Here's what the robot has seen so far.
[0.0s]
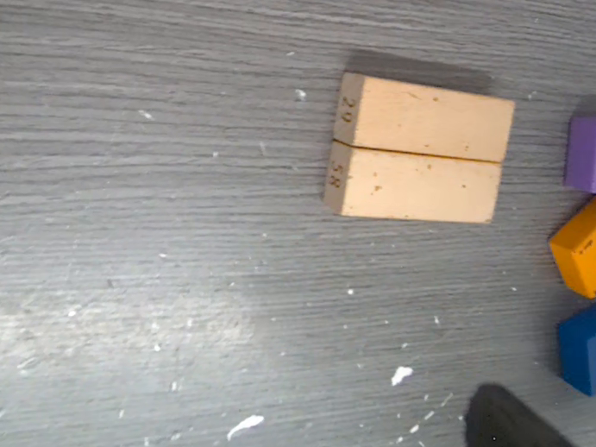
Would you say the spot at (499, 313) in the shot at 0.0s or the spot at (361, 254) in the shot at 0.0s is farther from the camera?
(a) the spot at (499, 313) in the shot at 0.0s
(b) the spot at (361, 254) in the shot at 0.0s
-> (a) the spot at (499, 313) in the shot at 0.0s
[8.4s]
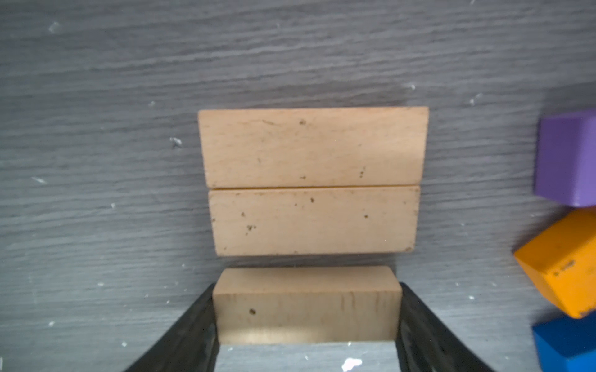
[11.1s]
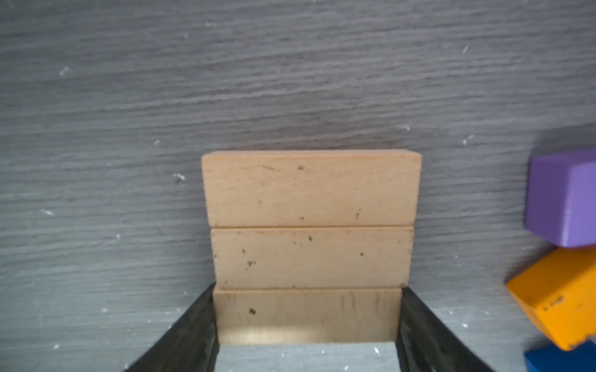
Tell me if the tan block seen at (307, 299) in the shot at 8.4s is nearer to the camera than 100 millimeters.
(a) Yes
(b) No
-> (a) Yes
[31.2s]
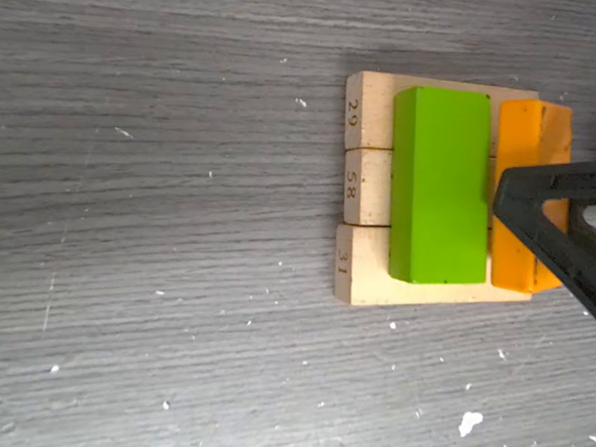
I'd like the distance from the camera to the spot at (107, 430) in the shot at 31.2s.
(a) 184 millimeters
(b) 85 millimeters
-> (a) 184 millimeters
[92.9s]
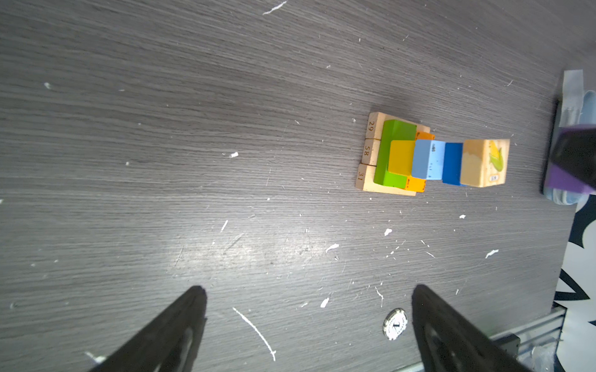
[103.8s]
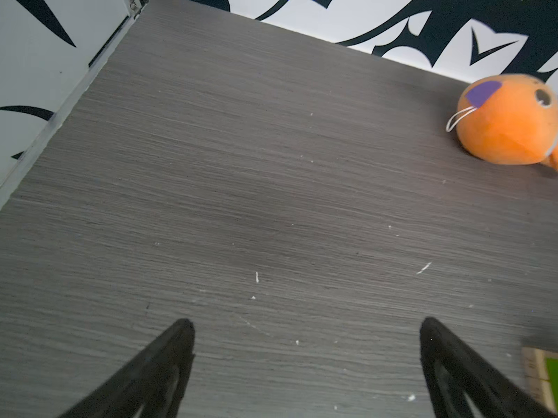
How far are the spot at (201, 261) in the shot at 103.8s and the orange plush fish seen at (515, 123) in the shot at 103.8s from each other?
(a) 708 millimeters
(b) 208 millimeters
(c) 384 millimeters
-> (c) 384 millimeters
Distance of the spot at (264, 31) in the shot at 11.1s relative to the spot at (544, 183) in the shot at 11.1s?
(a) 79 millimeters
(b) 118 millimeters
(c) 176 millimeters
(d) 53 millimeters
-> (b) 118 millimeters
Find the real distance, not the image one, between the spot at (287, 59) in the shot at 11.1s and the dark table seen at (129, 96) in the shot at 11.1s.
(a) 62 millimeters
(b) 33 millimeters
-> (a) 62 millimeters
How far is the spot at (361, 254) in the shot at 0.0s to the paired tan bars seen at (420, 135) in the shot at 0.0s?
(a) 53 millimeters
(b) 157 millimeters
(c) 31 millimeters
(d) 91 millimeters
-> (a) 53 millimeters
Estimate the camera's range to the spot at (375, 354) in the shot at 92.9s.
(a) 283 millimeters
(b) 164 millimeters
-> (a) 283 millimeters
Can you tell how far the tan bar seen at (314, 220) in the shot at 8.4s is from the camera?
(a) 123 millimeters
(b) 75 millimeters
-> (b) 75 millimeters
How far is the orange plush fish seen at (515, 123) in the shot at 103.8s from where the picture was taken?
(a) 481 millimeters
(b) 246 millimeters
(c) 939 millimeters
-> (b) 246 millimeters
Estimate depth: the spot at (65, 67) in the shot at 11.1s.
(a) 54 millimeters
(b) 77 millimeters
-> (b) 77 millimeters
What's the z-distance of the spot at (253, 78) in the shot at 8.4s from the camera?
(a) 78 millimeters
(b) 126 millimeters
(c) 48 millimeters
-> (a) 78 millimeters
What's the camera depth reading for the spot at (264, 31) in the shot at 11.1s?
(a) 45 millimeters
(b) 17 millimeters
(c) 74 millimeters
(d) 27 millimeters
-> (c) 74 millimeters
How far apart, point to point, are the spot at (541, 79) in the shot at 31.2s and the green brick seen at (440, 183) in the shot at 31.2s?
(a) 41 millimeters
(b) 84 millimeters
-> (b) 84 millimeters
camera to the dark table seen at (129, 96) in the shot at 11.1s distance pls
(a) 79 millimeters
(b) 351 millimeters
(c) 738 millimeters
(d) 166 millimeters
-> (a) 79 millimeters
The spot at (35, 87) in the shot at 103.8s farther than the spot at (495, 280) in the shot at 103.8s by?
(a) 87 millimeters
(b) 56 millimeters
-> (b) 56 millimeters
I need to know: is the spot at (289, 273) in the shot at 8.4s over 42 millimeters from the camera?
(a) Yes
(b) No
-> (a) Yes
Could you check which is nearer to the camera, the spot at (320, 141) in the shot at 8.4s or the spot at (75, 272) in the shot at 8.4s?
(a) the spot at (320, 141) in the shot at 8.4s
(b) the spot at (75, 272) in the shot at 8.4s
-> (a) the spot at (320, 141) in the shot at 8.4s
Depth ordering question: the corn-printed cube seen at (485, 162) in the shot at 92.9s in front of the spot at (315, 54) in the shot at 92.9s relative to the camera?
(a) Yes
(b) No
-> (a) Yes
